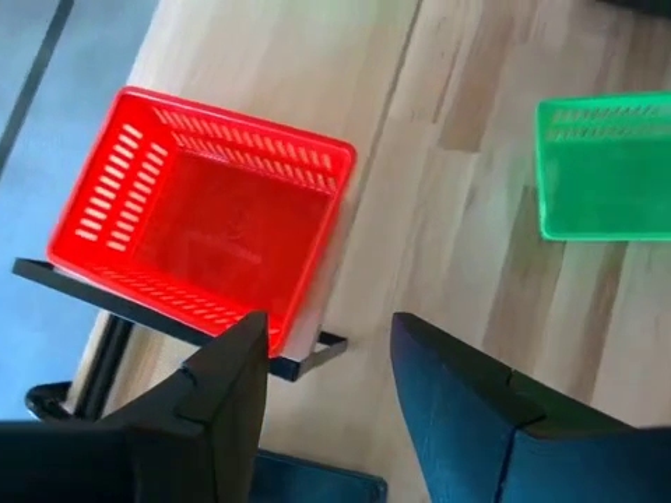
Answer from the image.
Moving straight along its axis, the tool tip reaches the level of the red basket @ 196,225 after 19cm.
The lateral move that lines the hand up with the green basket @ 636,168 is 28cm right.
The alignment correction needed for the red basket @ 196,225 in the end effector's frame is 8cm left and 3cm down.
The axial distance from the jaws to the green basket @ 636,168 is 29cm.
